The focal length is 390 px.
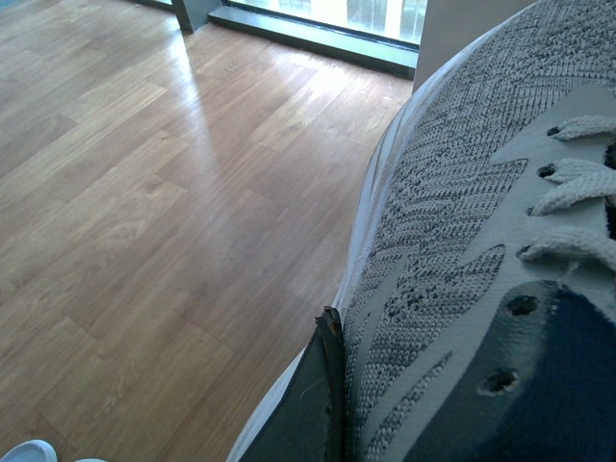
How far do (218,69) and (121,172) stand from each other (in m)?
0.532

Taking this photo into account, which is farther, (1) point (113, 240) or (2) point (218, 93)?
(2) point (218, 93)

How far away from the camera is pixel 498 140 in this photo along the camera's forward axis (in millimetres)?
97

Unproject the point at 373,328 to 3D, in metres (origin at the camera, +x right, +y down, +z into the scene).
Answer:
(0.014, 0.020, 0.083)

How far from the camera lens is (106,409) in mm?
603

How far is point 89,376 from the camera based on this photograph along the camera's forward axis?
2.084 feet

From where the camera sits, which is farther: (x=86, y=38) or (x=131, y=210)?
(x=86, y=38)

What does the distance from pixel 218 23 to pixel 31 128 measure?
0.811 m

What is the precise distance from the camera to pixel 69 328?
69.0cm

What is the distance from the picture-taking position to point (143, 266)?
2.518 feet

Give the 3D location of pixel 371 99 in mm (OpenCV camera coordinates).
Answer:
(185, -399, 1118)

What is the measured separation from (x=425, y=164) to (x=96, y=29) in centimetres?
185.4

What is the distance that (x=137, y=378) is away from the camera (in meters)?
0.630

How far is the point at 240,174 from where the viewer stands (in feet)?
3.040

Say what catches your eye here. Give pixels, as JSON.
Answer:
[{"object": "dark window sill", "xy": [308, 33]}]

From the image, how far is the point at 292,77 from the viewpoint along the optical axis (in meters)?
1.216

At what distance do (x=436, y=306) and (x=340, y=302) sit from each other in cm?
5.1

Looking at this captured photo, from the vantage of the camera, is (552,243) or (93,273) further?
(93,273)
